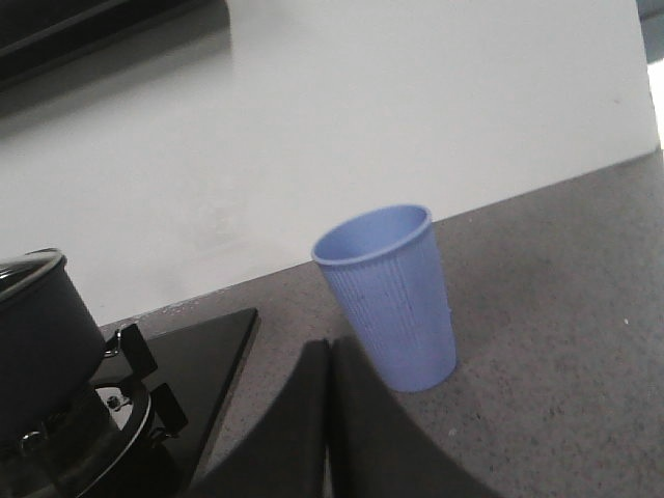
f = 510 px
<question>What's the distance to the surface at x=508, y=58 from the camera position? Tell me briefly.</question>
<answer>The depth is 541 millimeters.</answer>
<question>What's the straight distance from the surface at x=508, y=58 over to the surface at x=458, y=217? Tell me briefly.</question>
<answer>Roughly 176 millimeters.</answer>
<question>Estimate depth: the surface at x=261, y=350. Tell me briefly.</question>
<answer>It's 466 millimeters away.</answer>
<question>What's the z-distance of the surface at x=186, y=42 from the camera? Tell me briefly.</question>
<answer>It's roughly 546 millimeters from the lens.</answer>
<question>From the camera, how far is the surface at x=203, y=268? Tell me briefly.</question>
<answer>Around 640 millimeters.</answer>
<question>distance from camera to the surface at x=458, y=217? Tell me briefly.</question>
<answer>Maybe 586 millimeters.</answer>
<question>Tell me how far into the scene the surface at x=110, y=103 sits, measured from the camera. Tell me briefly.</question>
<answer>The surface at x=110, y=103 sits about 571 millimeters away.</answer>
